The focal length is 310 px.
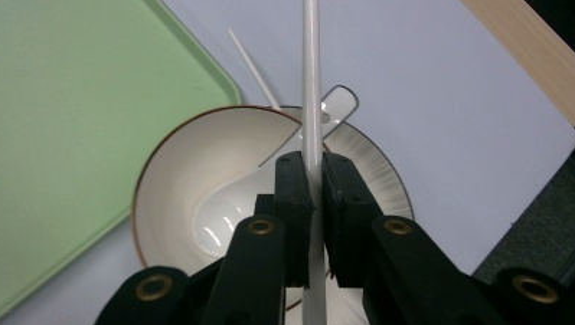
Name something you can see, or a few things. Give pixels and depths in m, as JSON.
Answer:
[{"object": "white chopstick", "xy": [311, 74], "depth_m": 0.111}]

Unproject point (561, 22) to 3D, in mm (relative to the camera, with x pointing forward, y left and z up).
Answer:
(1090, -954, 490)

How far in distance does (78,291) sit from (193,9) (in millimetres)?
231

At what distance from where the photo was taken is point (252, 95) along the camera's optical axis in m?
0.26

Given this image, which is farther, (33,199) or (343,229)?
(33,199)

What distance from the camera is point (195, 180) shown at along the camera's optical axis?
0.20 meters

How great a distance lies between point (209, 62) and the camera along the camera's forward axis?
0.24 metres

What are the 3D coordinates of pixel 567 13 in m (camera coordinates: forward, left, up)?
(1.101, -0.984, 0.526)

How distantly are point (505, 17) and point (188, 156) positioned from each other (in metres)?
0.36

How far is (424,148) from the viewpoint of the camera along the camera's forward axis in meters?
0.27

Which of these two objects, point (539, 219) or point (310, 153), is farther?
point (539, 219)

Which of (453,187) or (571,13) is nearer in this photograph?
(453,187)

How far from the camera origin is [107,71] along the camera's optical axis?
0.24 metres

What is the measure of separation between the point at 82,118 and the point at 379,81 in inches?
9.47

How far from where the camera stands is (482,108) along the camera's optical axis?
0.29 metres

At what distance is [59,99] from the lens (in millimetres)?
229

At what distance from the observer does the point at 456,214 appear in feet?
0.86

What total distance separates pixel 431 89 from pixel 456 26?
76 millimetres
